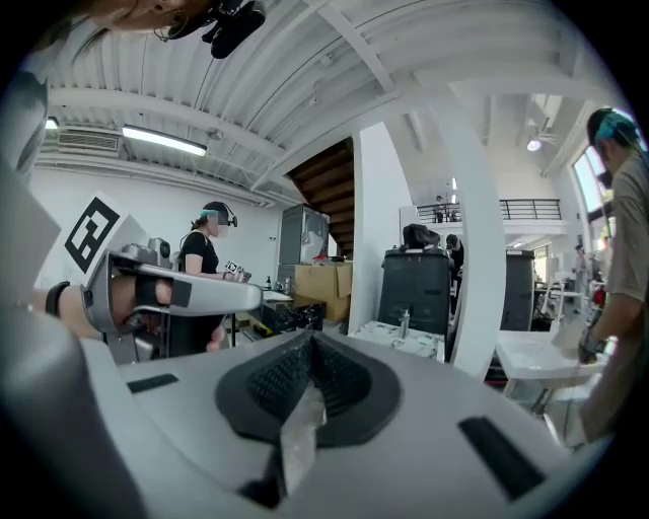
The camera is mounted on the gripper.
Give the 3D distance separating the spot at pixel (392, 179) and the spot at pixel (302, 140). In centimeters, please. ~149 cm
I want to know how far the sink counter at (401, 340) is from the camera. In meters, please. ~0.73 m
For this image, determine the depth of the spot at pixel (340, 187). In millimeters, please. ~2351 mm
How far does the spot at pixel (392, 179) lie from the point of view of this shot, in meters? ~2.14 m
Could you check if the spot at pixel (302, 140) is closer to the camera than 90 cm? Nope
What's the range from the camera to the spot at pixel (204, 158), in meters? ~2.00 m
